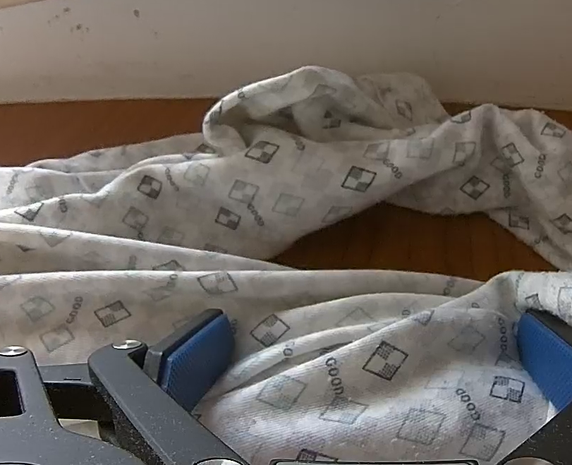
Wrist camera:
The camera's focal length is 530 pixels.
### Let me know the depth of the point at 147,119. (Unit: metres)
From the viewpoint of this photo, the point at 147,119 is 0.288 metres away.

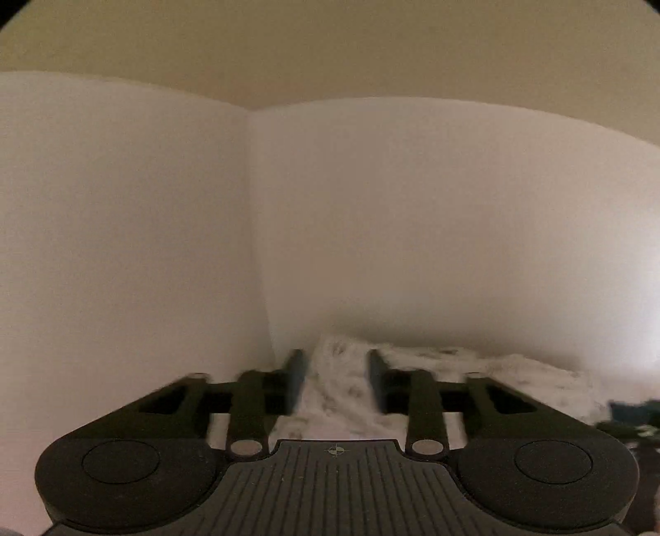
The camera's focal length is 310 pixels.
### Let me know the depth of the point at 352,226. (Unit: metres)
From the viewpoint of this photo, the point at 352,226 is 0.260 metres away.

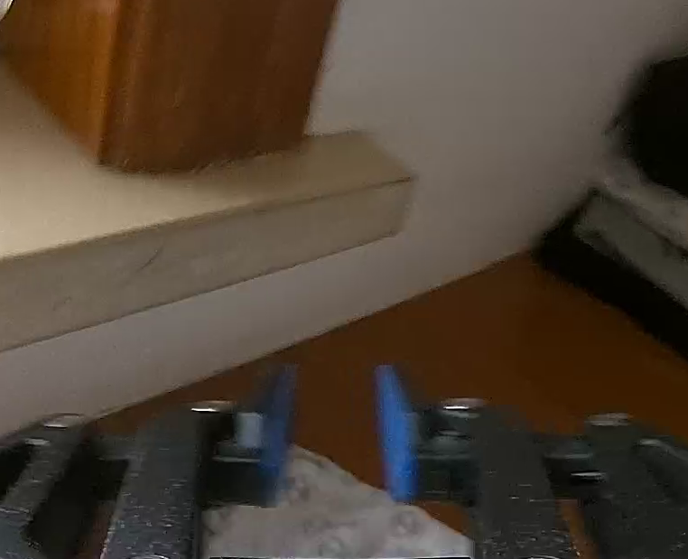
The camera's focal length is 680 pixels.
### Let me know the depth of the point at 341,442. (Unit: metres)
From the viewpoint of this photo, the point at 341,442 is 0.277 metres away.

